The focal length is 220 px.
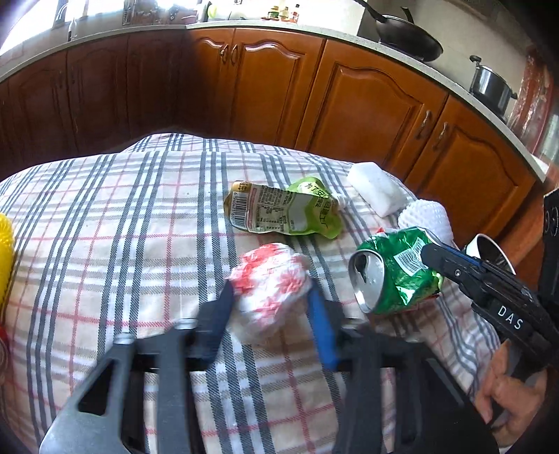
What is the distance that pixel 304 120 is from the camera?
0.77 metres

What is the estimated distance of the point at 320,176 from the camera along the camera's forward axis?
0.28 metres

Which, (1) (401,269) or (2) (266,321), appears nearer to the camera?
(2) (266,321)

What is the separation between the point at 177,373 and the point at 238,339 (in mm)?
75

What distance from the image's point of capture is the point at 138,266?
14.7 cm

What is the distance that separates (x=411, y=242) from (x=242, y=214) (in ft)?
0.47

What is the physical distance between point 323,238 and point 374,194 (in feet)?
0.35

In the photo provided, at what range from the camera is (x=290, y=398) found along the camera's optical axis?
0.351ft

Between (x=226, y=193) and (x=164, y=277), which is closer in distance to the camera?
(x=164, y=277)

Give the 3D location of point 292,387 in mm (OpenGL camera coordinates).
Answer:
(15, -103, -113)

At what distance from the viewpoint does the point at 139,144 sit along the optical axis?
38.1cm

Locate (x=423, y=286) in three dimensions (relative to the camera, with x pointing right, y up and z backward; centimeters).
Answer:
(11.3, -4.2, -12.4)

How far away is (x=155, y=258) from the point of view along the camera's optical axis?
6.11 inches

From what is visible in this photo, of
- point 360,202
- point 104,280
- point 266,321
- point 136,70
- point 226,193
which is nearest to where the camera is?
point 266,321

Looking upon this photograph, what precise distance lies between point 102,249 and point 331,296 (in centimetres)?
20.1

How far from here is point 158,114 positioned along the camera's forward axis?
1.08m

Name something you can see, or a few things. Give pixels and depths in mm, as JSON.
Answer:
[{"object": "green pouch", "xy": [287, 209], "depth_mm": 197}, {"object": "crumpled wrapper", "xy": [270, 290], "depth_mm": 104}]

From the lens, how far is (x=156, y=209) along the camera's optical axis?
0.621 ft
